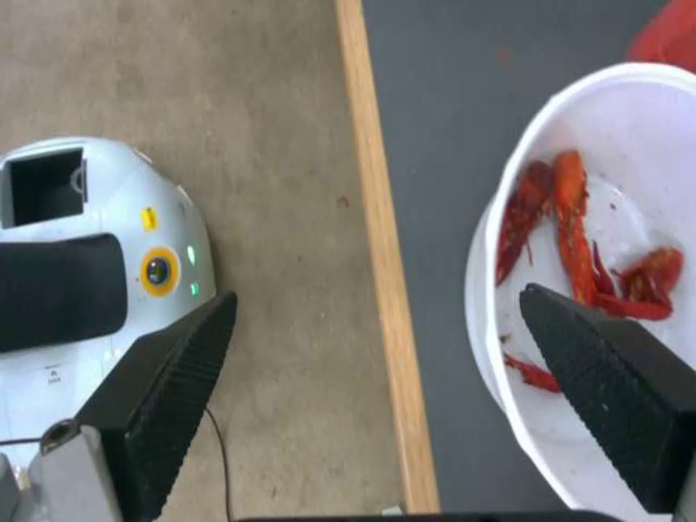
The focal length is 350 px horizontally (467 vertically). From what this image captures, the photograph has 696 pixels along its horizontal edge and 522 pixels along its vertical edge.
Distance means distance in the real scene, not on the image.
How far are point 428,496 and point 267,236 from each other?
84.3cm

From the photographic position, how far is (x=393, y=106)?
1.045 feet

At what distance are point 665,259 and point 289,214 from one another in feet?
2.926

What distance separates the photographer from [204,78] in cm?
107.2

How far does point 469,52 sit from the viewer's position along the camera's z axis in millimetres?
328

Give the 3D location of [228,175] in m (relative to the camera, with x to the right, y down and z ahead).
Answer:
(-0.366, -0.196, 1.059)

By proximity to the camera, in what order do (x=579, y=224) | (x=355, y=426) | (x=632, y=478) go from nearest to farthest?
1. (x=632, y=478)
2. (x=579, y=224)
3. (x=355, y=426)

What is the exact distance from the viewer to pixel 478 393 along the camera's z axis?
0.306 metres

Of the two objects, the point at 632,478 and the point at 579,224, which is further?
the point at 579,224

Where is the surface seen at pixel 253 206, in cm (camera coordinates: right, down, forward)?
(-28.9, -12.6, 105.8)

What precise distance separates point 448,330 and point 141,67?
1156 millimetres

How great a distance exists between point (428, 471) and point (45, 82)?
1354mm

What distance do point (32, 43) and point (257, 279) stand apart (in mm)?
868

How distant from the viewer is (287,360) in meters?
1.038

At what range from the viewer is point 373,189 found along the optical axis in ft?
1.025

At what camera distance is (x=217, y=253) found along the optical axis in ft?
3.431

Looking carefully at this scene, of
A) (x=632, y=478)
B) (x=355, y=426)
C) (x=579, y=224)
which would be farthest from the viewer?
(x=355, y=426)

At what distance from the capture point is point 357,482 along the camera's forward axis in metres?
1.029

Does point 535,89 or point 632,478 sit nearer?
point 632,478

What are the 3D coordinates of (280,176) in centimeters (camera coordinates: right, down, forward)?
(-20.8, -19.5, 106.6)

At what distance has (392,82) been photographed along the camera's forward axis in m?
0.320

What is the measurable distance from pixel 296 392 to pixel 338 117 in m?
0.633

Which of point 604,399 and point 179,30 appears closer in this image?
point 604,399
